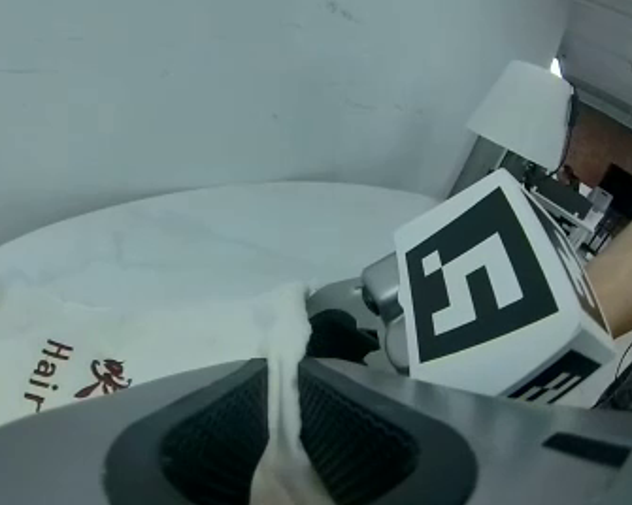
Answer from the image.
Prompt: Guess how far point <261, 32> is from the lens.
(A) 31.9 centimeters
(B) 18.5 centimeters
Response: (A) 31.9 centimeters

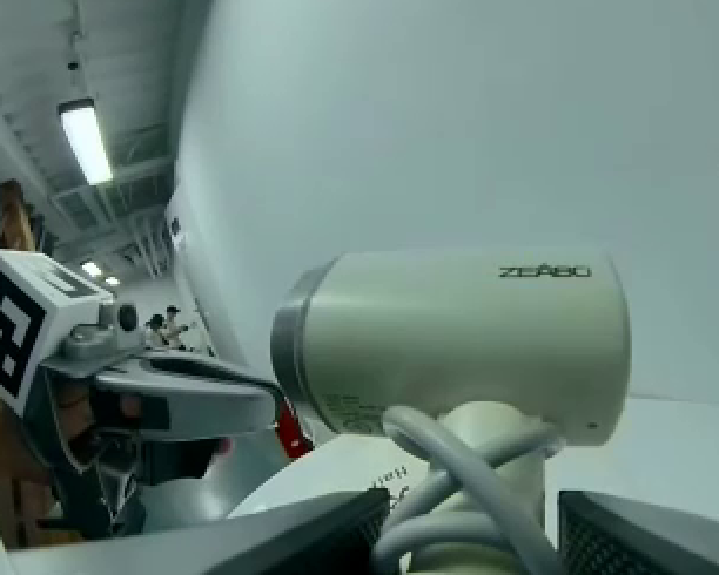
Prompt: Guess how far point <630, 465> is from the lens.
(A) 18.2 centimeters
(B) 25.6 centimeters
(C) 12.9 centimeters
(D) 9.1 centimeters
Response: (B) 25.6 centimeters

